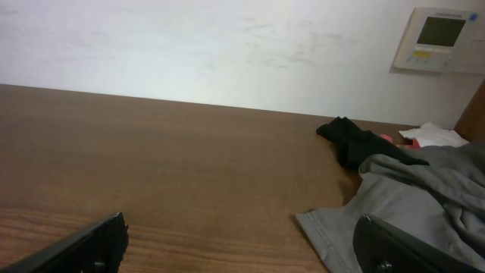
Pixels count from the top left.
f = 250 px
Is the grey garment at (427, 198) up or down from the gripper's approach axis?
Down
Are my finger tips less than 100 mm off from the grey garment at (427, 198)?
Nope
